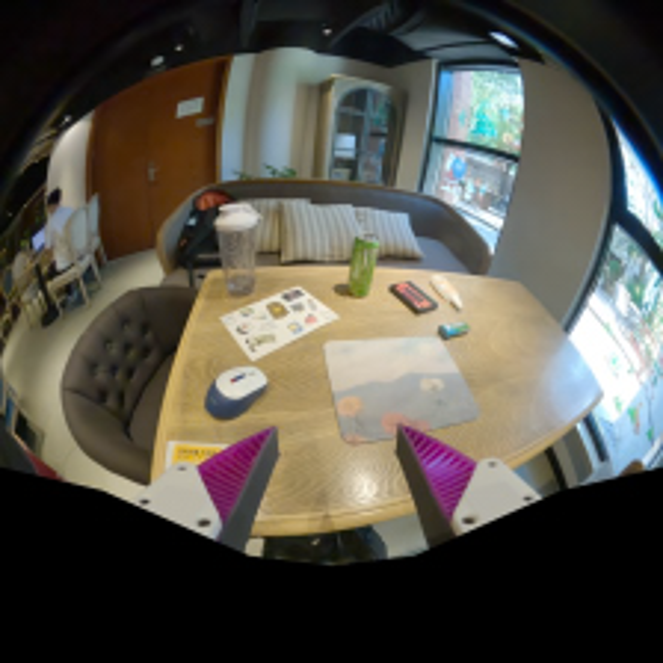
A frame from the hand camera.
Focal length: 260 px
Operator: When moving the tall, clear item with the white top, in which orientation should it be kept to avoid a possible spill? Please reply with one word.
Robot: Upright
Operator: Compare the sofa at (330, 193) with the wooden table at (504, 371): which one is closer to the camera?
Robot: The wooden table is closer.
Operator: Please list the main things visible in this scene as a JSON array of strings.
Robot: ["wooden table", "computer mouse", "mouse pad", "green can", "clear cup with white lid", "printed sheet", "small teal cylinder", "armchair", "sofa", "striped cushions", "cabinet", "door", "windows"]
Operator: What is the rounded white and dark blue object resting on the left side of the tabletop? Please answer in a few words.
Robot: A computer mouse
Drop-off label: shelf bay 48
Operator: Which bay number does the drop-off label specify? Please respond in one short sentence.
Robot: The label specifies shelf bay 48.
